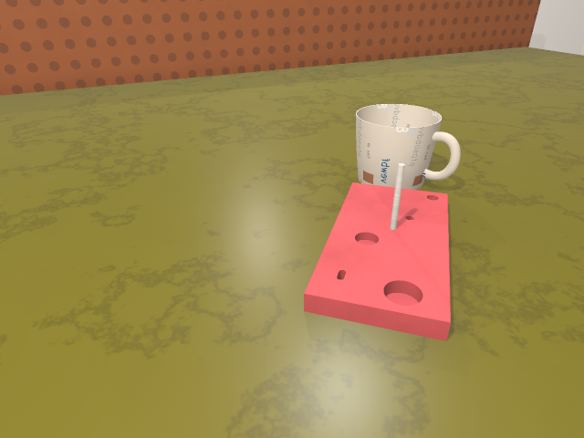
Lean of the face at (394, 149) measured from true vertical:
5°
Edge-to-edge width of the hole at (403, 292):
2.7 cm
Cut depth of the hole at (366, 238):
0.8 cm
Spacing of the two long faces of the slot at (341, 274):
0.5 cm
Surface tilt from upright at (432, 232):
90°
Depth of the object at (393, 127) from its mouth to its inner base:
7.5 cm
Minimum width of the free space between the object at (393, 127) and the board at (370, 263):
1.8 cm
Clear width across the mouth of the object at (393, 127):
9.1 cm
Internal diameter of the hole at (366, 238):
2.0 cm
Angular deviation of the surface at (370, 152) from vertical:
6°
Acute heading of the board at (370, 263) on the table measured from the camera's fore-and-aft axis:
18°
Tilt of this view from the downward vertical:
60°
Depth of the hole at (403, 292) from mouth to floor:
1.2 cm
